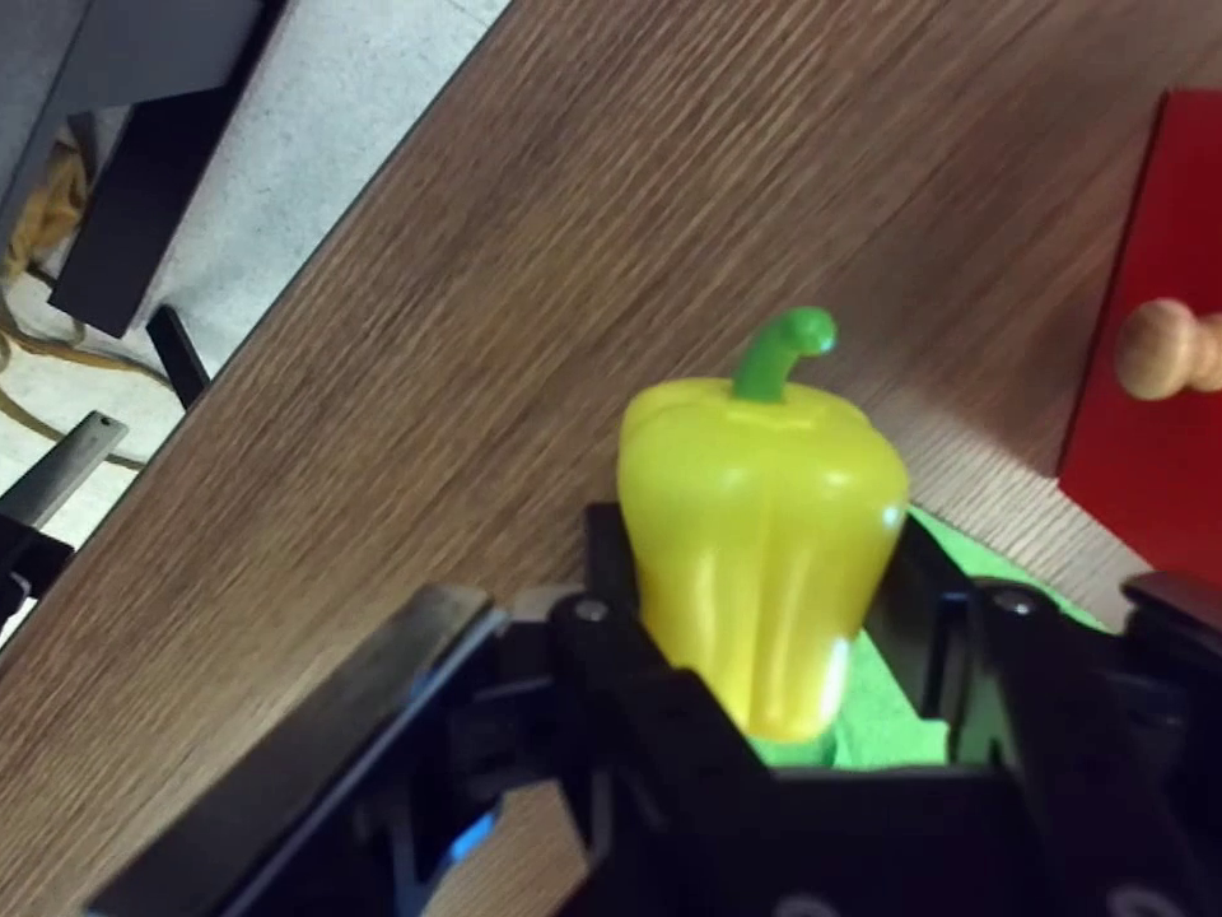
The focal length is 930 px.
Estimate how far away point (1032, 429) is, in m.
0.275
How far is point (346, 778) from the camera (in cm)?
9.2
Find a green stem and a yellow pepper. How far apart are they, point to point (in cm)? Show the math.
Green stem: at (797, 335), depth ≈ 14.8 cm
Yellow pepper: at (764, 479), depth ≈ 14.3 cm
Offset in the image plane ≈ 2.4 cm
Depth offset = 14.8 - 14.3 = 0.5 cm
Total distance = sqrt(offset in the image plane^2 + depth offset^2) = sqrt(2.4^2 + 0.5^2) = 2.5 cm
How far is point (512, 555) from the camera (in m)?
0.271
